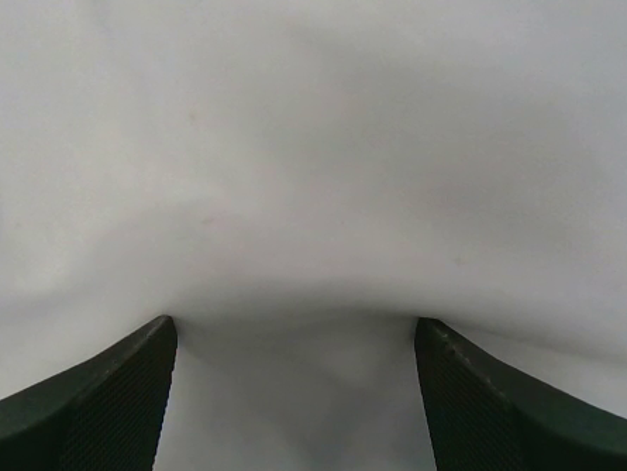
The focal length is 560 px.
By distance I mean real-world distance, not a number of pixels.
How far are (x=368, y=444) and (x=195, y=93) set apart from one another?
112 mm

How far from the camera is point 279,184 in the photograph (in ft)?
0.508

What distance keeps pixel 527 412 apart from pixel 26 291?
153 mm

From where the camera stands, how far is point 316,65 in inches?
5.86

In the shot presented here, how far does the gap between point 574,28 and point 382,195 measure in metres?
0.058

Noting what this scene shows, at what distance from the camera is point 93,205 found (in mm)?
171

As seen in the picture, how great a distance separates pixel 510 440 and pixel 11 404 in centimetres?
7.8

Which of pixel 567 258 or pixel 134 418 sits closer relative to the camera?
pixel 134 418

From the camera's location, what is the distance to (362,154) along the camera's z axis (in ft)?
0.484

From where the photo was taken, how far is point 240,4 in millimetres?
152

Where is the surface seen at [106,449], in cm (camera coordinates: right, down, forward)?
(-3.7, 3.8, 9.5)

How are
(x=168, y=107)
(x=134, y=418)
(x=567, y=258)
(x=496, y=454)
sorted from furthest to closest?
(x=168, y=107) → (x=567, y=258) → (x=134, y=418) → (x=496, y=454)

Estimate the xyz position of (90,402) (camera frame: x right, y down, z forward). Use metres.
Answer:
(-0.037, 0.028, 0.089)

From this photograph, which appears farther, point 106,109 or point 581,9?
point 106,109

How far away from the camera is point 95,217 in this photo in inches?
6.72

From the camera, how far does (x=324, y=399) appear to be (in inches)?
6.17

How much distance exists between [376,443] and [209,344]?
0.183 ft

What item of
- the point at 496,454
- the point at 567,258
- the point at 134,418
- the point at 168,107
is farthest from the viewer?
the point at 168,107

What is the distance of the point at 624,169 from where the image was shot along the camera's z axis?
13.0 centimetres

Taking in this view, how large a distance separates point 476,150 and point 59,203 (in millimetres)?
127

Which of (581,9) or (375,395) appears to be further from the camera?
(375,395)

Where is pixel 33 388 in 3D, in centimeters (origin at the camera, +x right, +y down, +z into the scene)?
(-4.8, 2.6, 9.3)

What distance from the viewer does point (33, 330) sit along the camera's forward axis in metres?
0.169
